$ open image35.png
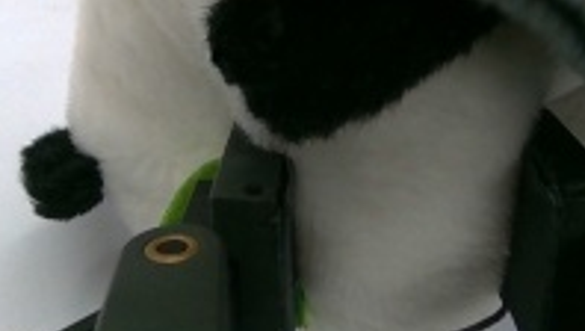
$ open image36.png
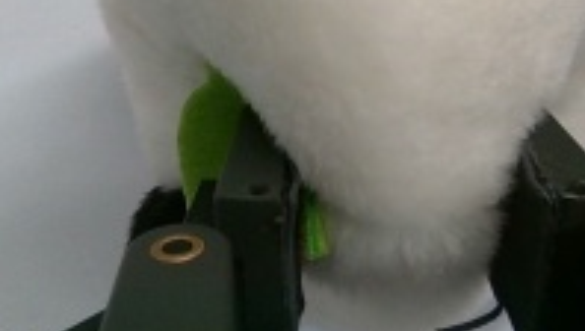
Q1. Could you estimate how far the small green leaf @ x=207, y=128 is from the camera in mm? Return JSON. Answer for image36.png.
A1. {"estimate_mm": 95}

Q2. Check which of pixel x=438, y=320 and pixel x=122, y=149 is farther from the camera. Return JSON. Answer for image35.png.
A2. {"estimate": "pixel x=122, y=149"}

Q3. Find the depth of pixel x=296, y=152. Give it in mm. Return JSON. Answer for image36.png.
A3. {"estimate_mm": 84}

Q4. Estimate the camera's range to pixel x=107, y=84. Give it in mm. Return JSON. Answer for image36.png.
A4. {"estimate_mm": 167}

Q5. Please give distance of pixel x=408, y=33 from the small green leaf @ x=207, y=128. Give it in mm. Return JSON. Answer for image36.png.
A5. {"estimate_mm": 37}

